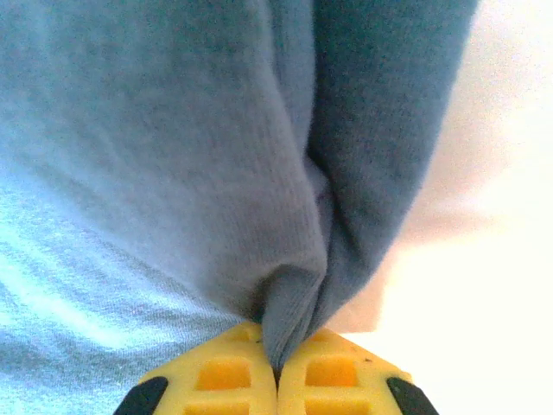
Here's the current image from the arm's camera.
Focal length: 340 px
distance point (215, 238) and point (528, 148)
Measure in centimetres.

6.7 centimetres.

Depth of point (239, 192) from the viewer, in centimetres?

6.5 centimetres.

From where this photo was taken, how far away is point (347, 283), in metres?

0.075 metres.

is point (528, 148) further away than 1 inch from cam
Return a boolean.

True

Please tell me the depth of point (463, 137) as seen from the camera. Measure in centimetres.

7.1 centimetres.

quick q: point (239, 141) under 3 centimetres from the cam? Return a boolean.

False

